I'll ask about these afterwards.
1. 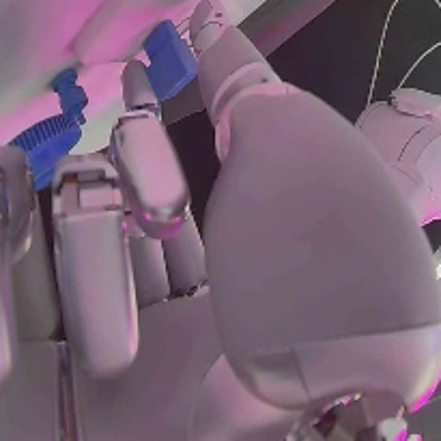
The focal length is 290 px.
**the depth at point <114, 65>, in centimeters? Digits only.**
15.1

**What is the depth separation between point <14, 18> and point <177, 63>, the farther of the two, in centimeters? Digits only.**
5.3

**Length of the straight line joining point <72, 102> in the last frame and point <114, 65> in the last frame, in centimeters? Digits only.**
4.2

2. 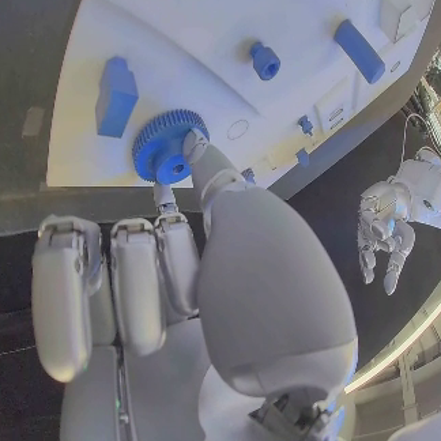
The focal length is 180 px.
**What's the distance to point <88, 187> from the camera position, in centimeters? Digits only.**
13.1

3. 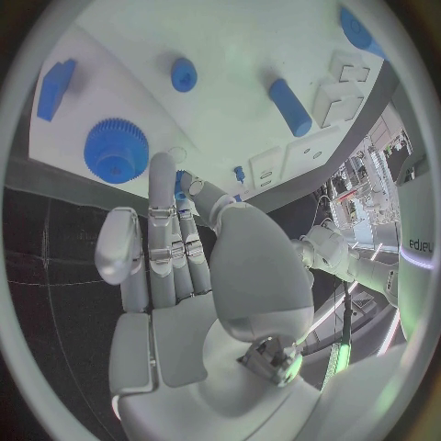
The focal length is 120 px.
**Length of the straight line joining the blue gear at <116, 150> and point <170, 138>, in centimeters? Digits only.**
5.1

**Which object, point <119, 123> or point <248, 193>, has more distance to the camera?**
point <248, 193>

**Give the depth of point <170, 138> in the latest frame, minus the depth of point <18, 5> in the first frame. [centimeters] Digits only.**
4.5

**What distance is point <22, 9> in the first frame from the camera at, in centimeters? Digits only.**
6.5

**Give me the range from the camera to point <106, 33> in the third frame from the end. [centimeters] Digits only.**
10.0

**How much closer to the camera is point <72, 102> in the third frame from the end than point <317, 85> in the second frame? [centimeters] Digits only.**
3.5

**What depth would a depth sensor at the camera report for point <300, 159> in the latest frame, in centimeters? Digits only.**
19.7

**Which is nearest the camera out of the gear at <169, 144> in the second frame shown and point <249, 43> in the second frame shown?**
point <249, 43> in the second frame shown

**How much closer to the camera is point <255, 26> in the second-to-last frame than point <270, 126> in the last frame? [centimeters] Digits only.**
5.4

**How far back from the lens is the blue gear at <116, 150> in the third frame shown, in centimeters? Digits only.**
7.5

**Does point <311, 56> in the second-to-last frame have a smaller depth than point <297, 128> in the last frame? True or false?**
false

